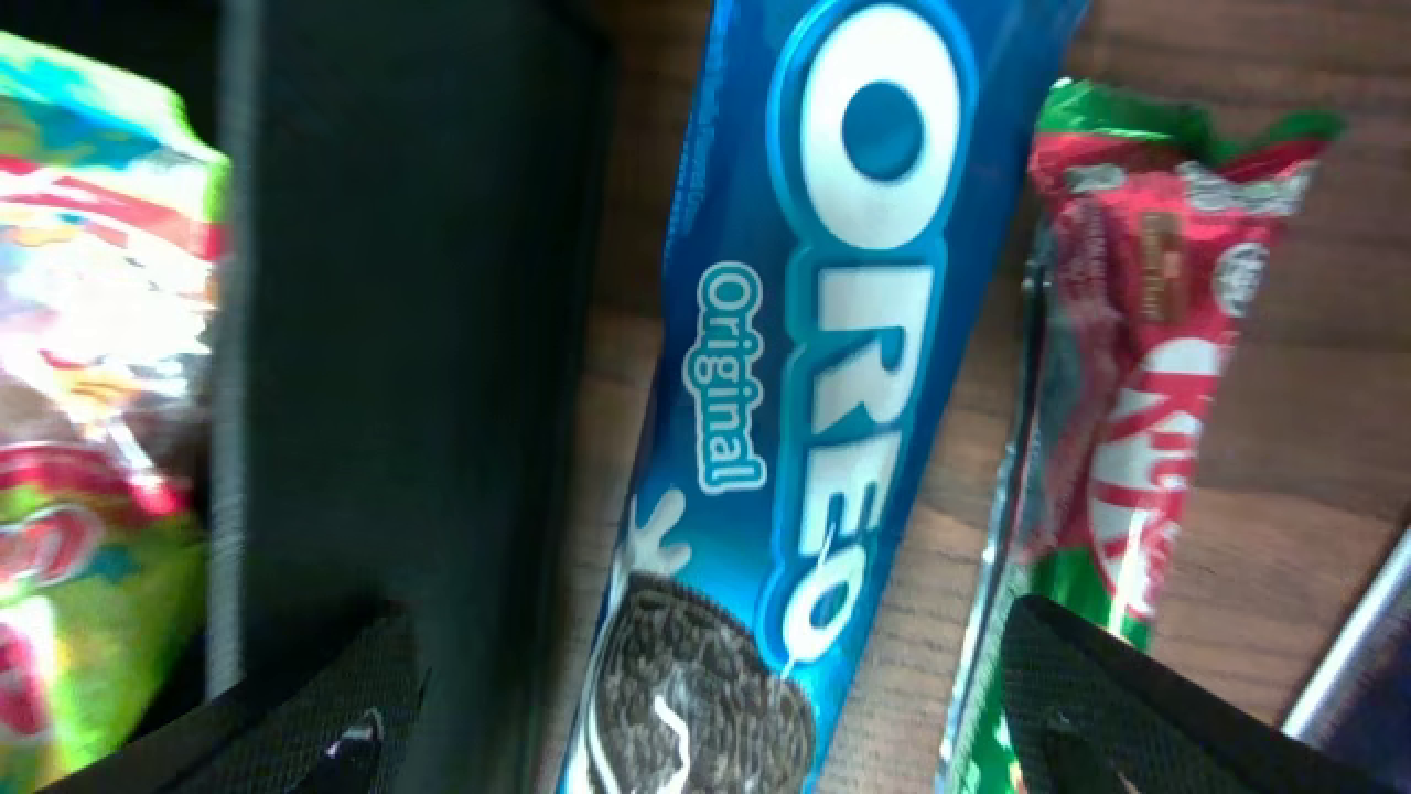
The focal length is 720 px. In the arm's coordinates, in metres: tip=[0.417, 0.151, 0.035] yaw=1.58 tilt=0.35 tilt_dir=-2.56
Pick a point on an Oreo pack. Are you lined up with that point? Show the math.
Oreo pack: at (849, 177)
Going straight down, the gripper lands at: (697, 656)
Gap right in the image ≈ 0.018 m
Gap up in the image ≈ 0.062 m
Image right, in the arm's axes = (cos(yaw), sin(yaw)) = (cos(1.58), sin(1.58)) = (-0.009, 1.000)
Image up, in the arm's axes = (-sin(yaw), cos(yaw)) = (-1.000, -0.009)
Move = gap right × image right + gap up × image up = 0.018 × (-0.009, 1.000) + 0.062 × (-1.000, -0.009) = (-0.062, 0.017) m
Goal = tip + move = (0.417, 0.151) + (-0.062, 0.017) = (0.355, 0.168) m
Distance to move = √((-0.062)² + 0.017²) = 0.064 m
Lined up (within 0.02 m)? 0.064 ≥ 0.02, so no
